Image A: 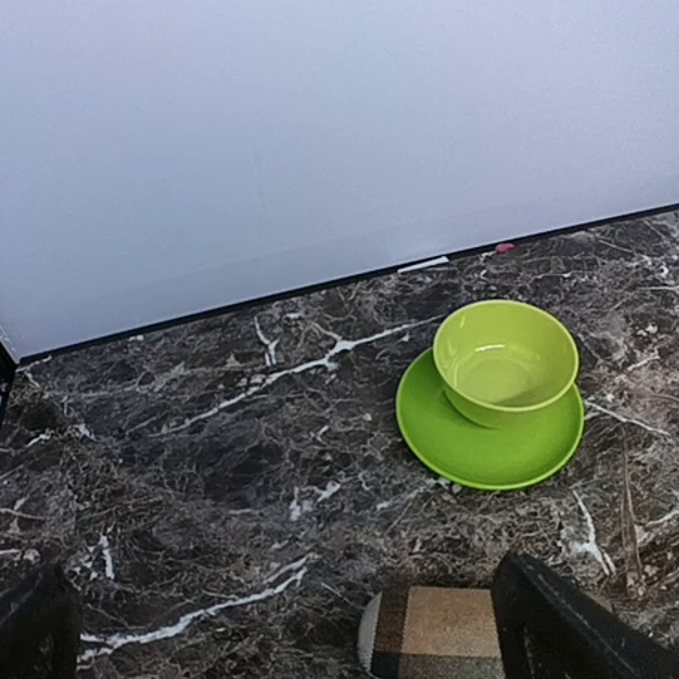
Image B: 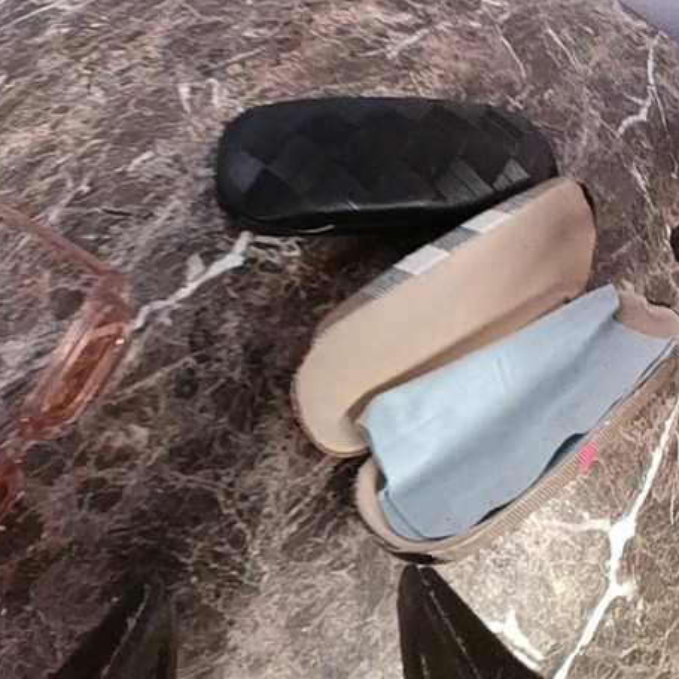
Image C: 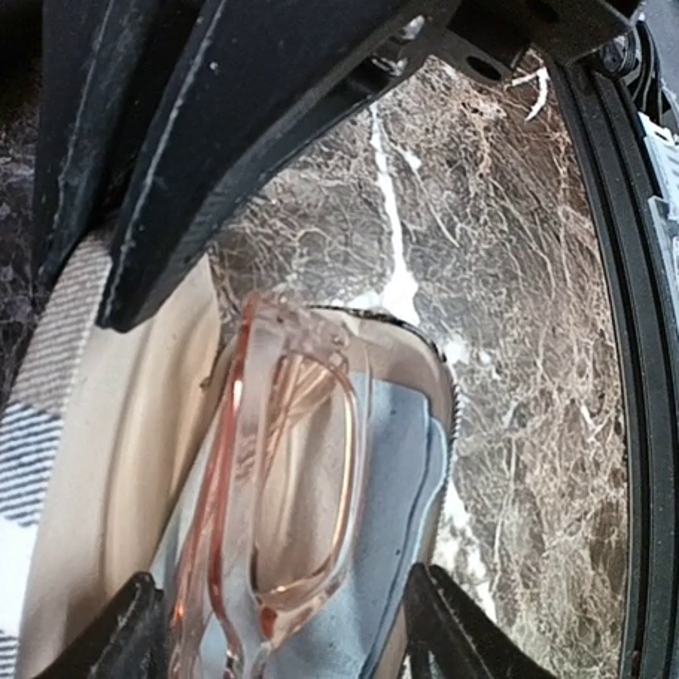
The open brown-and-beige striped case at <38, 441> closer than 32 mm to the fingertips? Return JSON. {"result": false}
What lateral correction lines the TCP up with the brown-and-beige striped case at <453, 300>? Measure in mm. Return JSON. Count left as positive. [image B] {"left_mm": -61}
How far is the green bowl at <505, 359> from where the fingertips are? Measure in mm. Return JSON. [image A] {"result_mm": 361}
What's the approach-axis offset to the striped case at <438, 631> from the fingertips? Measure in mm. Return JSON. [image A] {"result_mm": 88}
